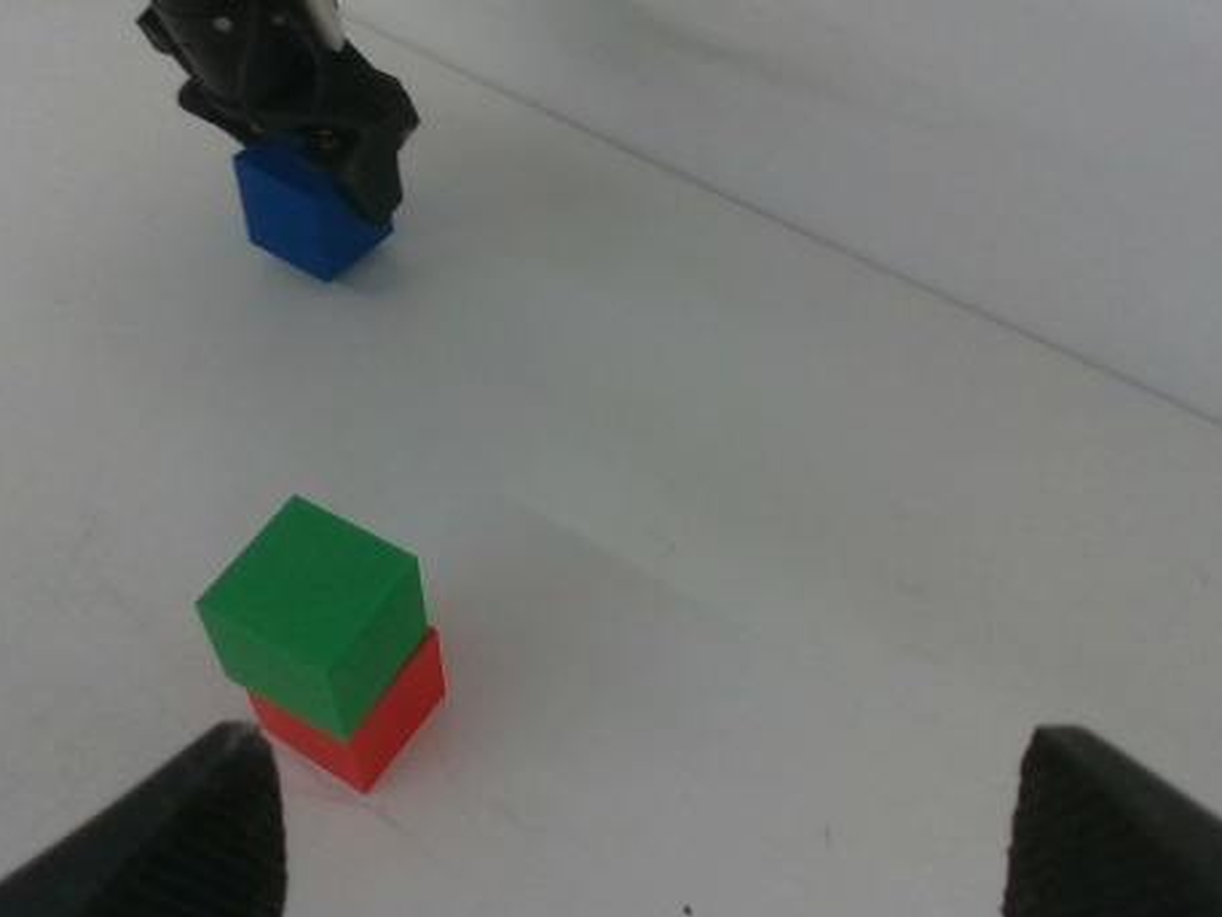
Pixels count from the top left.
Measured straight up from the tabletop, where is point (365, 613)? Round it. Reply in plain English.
Point (365, 613) is 10 centimetres above the tabletop.
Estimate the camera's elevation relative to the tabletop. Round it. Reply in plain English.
The camera is 44 centimetres above the tabletop.
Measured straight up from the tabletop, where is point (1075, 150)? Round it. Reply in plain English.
Relative to the tabletop, the height of point (1075, 150) is 11 centimetres.
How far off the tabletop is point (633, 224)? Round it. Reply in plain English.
Point (633, 224) is 0 centimetres above the tabletop.
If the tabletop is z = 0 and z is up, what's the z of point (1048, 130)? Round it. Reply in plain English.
Measured up from the tabletop, point (1048, 130) is at 11 centimetres.
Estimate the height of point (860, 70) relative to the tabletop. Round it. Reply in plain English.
Measured up from the tabletop, point (860, 70) is at 10 centimetres.
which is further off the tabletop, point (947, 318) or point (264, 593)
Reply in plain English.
The one that's higher is point (264, 593).
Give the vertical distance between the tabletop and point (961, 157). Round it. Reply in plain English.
Point (961, 157) is 8 centimetres above the tabletop.
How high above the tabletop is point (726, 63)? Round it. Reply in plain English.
Relative to the tabletop, the height of point (726, 63) is 8 centimetres.
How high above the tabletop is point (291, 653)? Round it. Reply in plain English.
Measured up from the tabletop, point (291, 653) is at 10 centimetres.
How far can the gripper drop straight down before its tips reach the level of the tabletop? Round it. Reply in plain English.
The fingertips are 32 centimetres off the tabletop.
